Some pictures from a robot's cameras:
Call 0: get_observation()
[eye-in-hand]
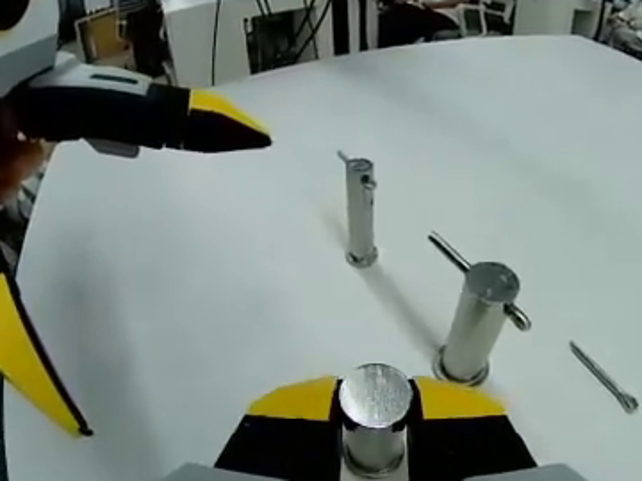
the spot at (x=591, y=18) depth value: 244.3 cm
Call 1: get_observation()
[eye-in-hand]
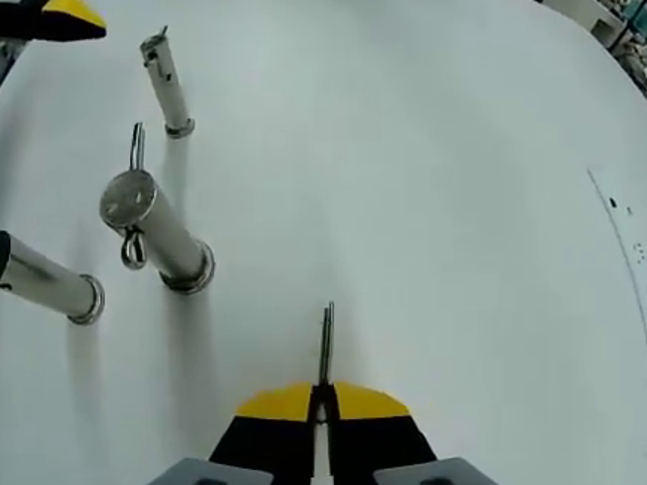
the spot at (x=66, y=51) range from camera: 20.2 cm
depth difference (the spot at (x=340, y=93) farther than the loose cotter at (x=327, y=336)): 6.0 cm
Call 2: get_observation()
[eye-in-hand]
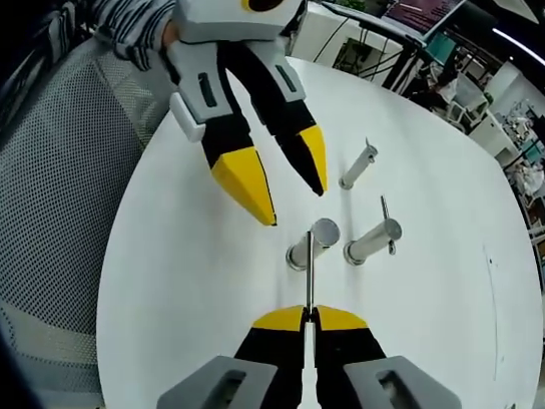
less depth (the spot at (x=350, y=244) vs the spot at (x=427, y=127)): the spot at (x=350, y=244)
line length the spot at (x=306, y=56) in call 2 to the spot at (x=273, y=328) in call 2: 203.2 cm
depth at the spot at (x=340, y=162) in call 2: 26.2 cm
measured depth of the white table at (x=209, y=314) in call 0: 19.7 cm
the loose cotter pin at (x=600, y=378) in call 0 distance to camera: 13.9 cm
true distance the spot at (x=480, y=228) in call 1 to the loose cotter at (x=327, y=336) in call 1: 10.6 cm
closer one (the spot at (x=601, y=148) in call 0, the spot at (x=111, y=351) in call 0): the spot at (x=111, y=351) in call 0
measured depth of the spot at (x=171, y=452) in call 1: 10.4 cm
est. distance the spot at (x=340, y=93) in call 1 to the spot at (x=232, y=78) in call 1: 7.4 cm
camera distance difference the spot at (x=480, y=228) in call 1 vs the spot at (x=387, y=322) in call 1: 2.7 cm
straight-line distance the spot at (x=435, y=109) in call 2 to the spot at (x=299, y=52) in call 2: 154.2 cm
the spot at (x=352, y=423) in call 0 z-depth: 9.5 cm
